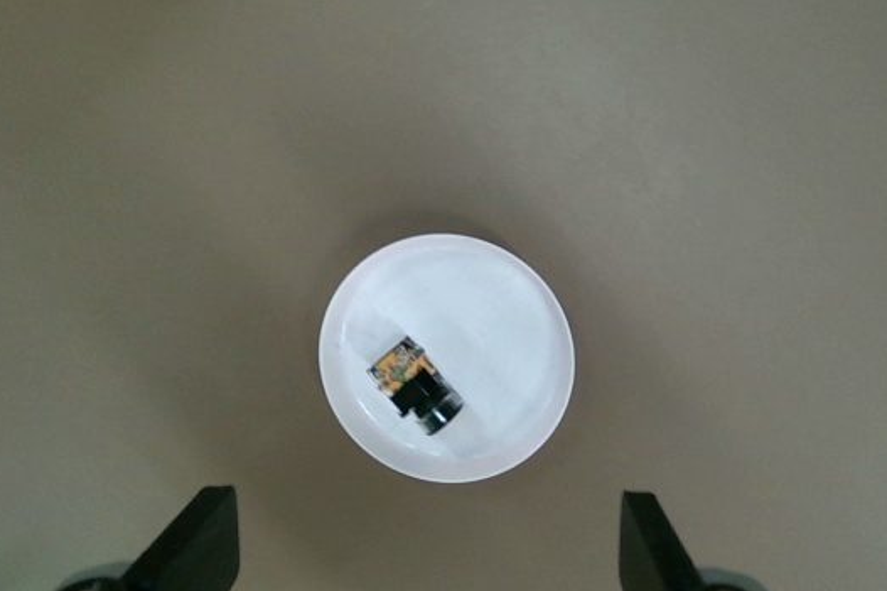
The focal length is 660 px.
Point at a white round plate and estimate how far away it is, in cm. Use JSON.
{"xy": [471, 304], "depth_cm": 47.4}
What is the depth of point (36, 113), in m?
0.493
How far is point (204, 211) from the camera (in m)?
0.490
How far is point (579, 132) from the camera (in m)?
0.452
